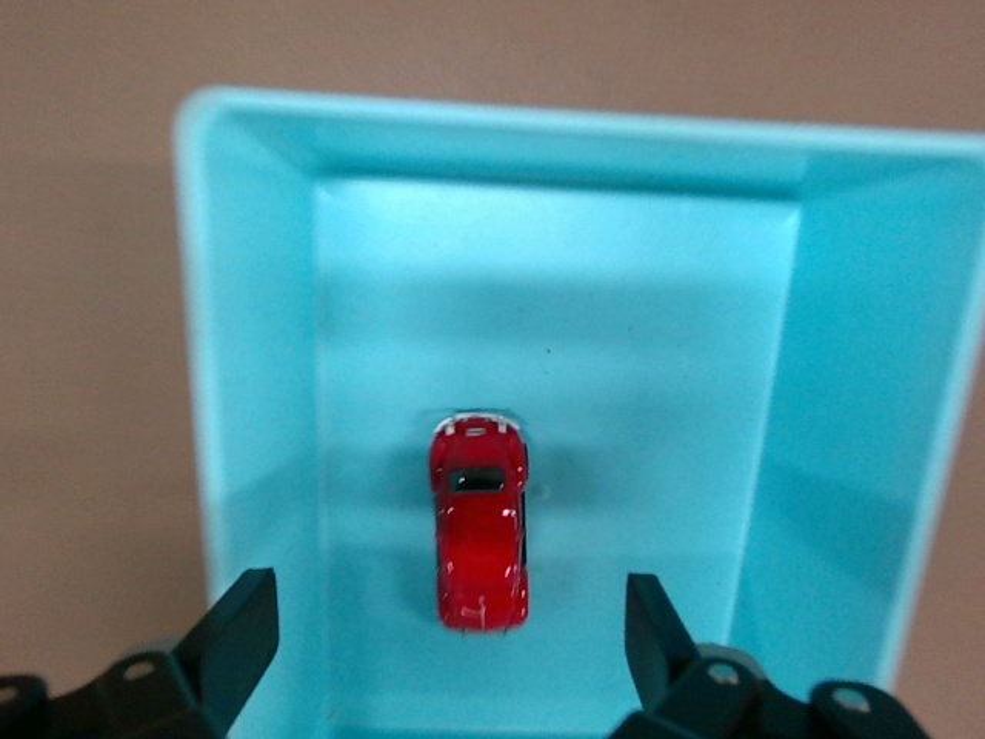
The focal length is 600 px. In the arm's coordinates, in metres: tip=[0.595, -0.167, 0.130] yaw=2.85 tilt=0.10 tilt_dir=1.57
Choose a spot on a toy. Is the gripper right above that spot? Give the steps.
Toy: at (479, 522)
Spot straight below the gripper: (462, 467)
Error right in the image ≈ 0.007 m
Error up in the image ≈ -0.024 m
Image right, in the arm's axes = (cos(yaw), sin(yaw)) = (cos(2.85), sin(2.85)) = (-0.958, 0.287)
Image up, in the arm's axes = (-sin(yaw), cos(yaw)) = (-0.287, -0.958)
Move = error right × image right + error up × image up = 0.007 × (-0.958, 0.287) + (-0.024) × (-0.287, -0.958) = (0.000, 0.025) m
New position = tip + move = (0.595, -0.167) + (0.000, 0.025) = (0.595, -0.142) m
Distance to move = √(0.000² + 0.025²) = 0.025 m
Lined up (within 0.02 m)? 0.025 ≥ 0.02, so no
